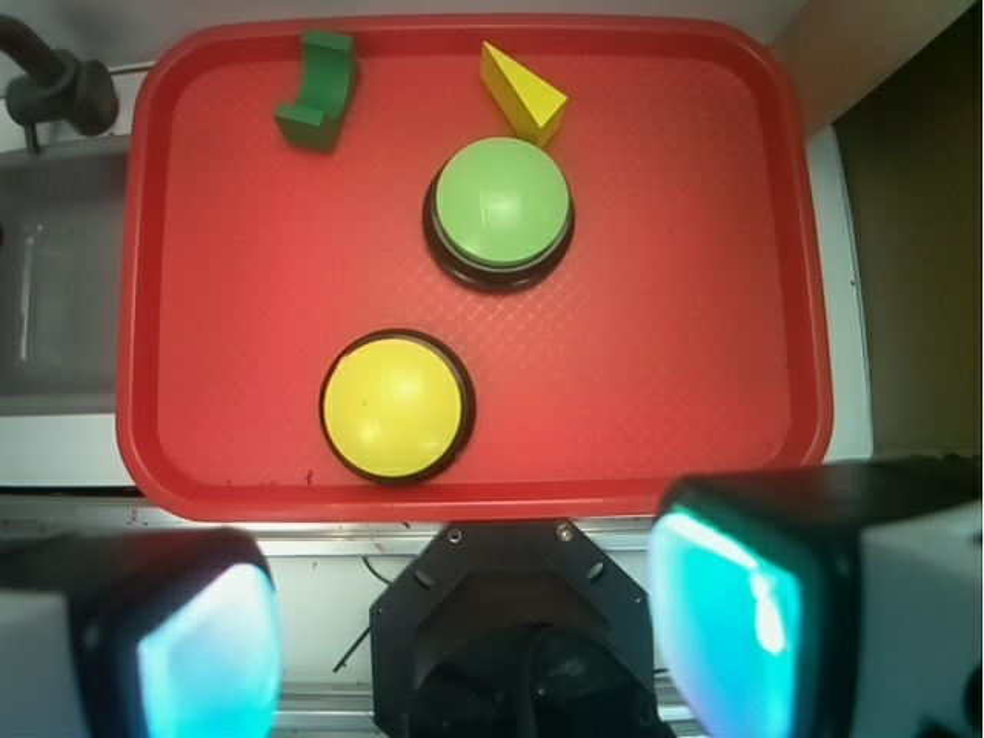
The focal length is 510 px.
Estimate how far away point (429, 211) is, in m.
0.289
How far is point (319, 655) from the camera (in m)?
0.301
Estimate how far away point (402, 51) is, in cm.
31.6
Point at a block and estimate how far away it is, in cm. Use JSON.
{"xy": [528, 99], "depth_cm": 28.1}
